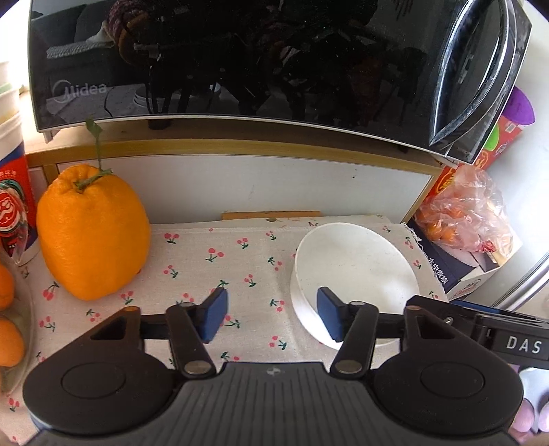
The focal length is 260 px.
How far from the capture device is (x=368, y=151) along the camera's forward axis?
0.27 meters

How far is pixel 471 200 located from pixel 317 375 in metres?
0.56

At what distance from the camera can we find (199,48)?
114mm

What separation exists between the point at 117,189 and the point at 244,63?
0.377ft

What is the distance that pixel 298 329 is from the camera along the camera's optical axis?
19.5 cm

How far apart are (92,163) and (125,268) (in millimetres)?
108

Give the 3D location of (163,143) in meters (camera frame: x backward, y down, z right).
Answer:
(-0.197, -0.078, -0.094)

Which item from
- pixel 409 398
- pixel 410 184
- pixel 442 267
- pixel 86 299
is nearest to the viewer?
pixel 409 398

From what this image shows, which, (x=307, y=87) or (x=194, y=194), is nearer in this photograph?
(x=307, y=87)

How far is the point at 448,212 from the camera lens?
0.44 meters

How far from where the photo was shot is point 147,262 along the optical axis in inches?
7.94

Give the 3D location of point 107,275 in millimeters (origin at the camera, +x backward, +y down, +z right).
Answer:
(-146, 29, -112)

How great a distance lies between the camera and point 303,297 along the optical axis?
0.539 ft

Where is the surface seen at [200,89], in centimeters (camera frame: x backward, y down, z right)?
(-13.3, -8.8, -4.4)

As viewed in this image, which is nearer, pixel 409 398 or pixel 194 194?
pixel 409 398

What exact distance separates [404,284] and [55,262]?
26.1 cm

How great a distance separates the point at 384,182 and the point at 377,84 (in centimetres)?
16.8

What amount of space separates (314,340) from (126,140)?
0.23 metres

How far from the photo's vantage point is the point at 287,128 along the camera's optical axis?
246mm

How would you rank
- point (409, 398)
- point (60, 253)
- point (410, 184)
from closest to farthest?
point (409, 398) → point (60, 253) → point (410, 184)

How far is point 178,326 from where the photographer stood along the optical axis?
0.08 metres

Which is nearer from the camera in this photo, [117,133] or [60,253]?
[60,253]

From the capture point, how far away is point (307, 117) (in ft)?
0.56
